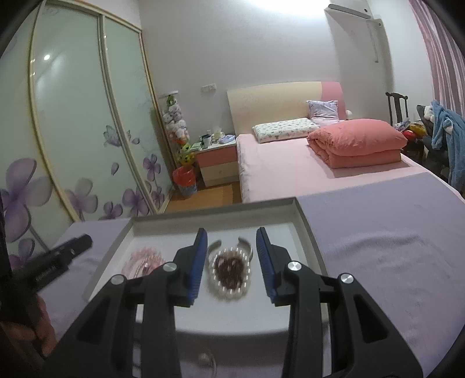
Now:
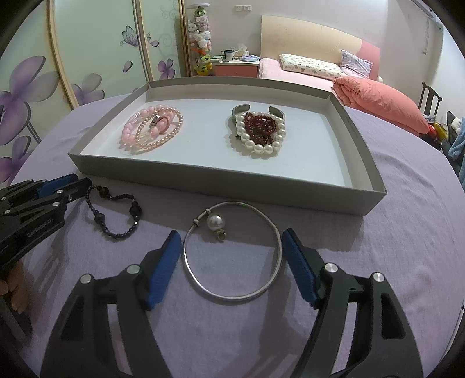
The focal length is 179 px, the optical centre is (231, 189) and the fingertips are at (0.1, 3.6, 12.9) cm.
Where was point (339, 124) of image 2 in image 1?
[304, 233]
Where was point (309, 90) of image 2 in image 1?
[274, 203]
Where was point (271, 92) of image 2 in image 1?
[240, 215]
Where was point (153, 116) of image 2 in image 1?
[143, 265]
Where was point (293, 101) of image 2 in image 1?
[262, 217]
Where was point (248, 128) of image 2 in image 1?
[220, 275]
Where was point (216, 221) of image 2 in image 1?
[204, 359]
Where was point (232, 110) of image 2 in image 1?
[207, 249]
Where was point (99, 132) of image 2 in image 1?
[102, 274]
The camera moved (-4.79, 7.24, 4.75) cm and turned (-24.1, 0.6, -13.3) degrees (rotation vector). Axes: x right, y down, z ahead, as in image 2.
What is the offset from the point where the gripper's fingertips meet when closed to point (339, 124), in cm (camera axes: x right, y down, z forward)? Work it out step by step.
In image 1: (304, 233)
Lens distortion: too large to triangulate
Estimated depth ≈ 19.3 cm
Right of the camera ≈ 14.2 cm
Down from the camera ≈ -8.6 cm
From the fingertips = (right, down, depth) - fingertips = (14.2, -8.6, 19.3) - (0.1, 3.6, 12.9) = (14.1, -12.2, 6.4) cm
Would closing now pinch that exact spot? no
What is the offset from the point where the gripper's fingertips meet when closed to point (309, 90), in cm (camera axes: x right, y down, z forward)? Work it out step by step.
In image 1: (274, 203)
Lens distortion: too large to triangulate
Estimated depth ≈ 23.1 cm
Right of the camera ≈ 12.2 cm
Down from the camera ≈ -15.6 cm
From the fingertips = (right, down, depth) - fingertips = (12.2, -15.6, 23.1) - (0.1, 3.6, 12.9) = (12.1, -19.2, 10.2) cm
Would closing now pinch that exact spot? no
